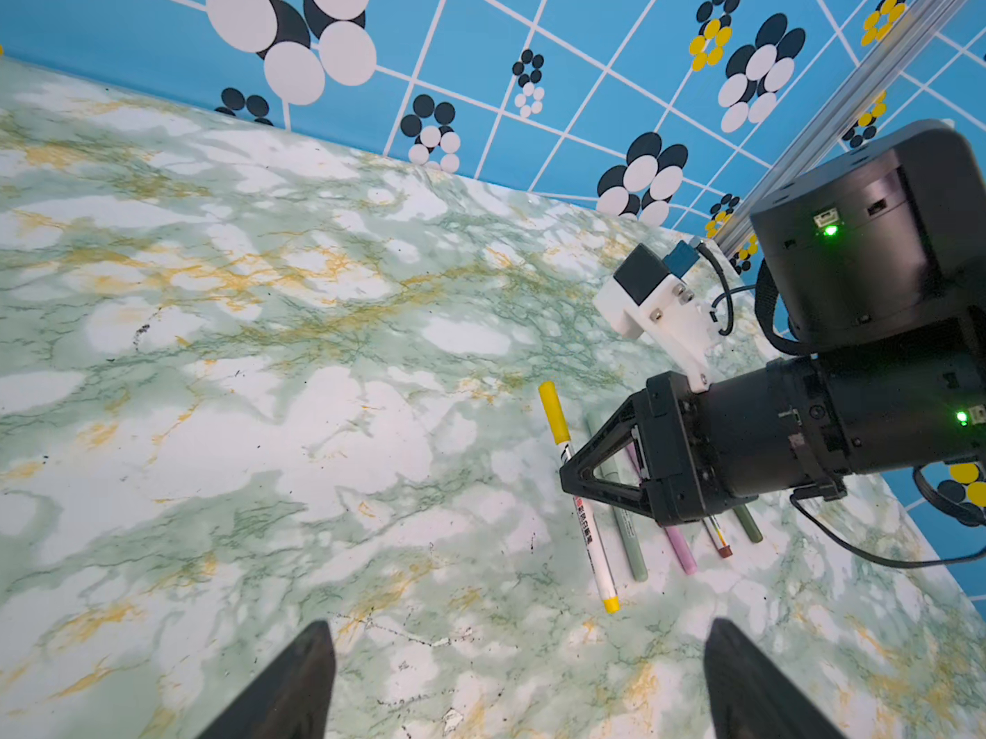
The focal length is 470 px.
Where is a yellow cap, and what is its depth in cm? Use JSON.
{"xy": [546, 389], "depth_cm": 35.7}
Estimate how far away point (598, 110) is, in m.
0.611
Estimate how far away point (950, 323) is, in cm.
17.2
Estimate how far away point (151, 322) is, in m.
0.299
